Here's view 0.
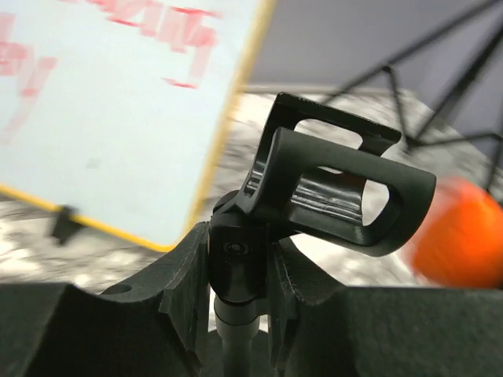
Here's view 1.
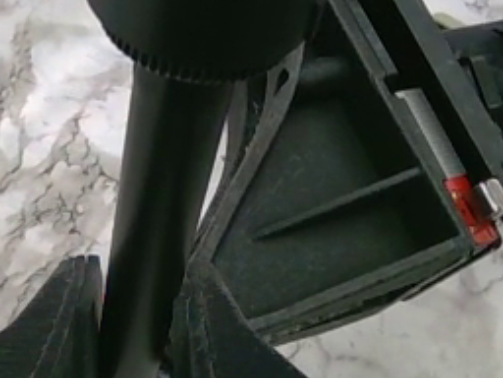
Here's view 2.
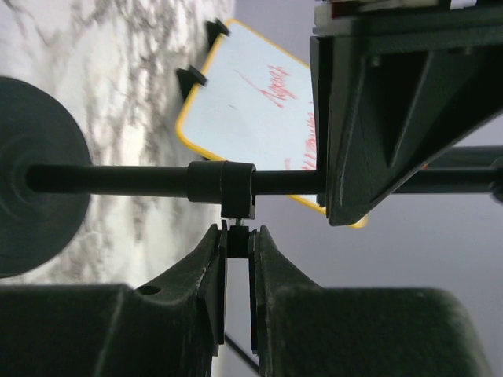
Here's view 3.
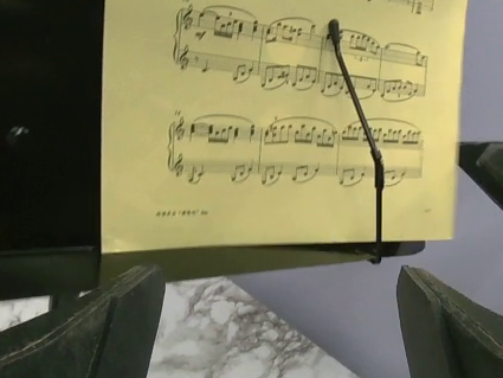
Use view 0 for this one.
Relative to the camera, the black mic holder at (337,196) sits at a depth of 10.1 centimeters.
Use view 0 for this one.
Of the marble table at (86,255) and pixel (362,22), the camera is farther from pixel (362,22).
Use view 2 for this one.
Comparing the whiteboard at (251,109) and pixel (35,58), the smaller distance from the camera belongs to pixel (35,58).
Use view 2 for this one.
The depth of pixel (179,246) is 42.1 centimeters.
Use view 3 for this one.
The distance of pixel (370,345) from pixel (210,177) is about 64.5 centimeters.
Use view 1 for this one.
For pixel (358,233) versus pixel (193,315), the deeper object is pixel (358,233).
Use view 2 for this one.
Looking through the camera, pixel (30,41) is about 19.0 centimeters away.
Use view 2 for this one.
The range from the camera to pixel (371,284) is 60.4 centimeters.
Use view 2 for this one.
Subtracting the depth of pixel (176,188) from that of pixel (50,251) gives 4.0 centimeters.
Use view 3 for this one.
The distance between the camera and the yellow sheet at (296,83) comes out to 24.7 centimeters.
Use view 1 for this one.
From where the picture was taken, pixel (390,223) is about 21.1 centimeters away.
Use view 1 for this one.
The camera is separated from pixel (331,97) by 21.9 centimeters.
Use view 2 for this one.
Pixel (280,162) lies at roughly 40.1 centimeters from the camera.
